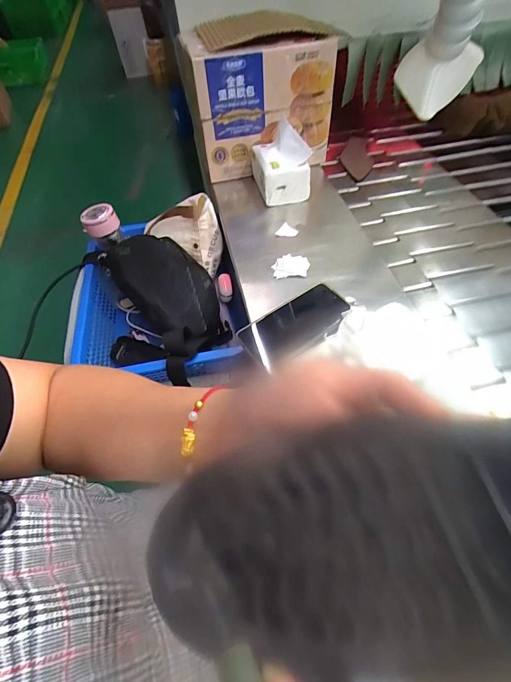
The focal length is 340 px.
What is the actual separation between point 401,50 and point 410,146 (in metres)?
0.21

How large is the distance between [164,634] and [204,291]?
1.631ft

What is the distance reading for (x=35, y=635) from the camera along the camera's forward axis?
0.14 meters

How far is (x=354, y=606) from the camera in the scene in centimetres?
14.8

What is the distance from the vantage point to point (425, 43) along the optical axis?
0.66m

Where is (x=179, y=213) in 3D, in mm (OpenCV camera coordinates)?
(-146, -245, 657)

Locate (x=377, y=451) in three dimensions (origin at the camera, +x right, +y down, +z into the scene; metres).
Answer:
(0.053, 0.048, 0.149)

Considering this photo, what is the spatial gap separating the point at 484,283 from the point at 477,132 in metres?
0.58

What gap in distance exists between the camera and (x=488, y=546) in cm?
13.5

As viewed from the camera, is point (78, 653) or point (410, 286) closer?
point (78, 653)

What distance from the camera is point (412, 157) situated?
883 millimetres

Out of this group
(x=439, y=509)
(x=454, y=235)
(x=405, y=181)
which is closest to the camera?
(x=439, y=509)

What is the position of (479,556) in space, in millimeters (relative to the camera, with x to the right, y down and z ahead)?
(89, 86, 136)

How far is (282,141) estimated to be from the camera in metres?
0.66

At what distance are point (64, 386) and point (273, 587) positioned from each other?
212 millimetres

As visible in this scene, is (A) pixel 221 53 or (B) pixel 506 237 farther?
(B) pixel 506 237

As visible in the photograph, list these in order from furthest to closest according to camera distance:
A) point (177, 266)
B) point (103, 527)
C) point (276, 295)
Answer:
point (177, 266), point (276, 295), point (103, 527)

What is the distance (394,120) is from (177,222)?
819mm

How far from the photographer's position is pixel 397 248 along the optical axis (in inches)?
25.83

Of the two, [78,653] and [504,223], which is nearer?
[78,653]

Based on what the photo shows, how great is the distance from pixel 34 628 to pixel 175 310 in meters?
0.51

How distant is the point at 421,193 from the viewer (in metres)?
0.79

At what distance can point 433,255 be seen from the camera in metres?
0.65
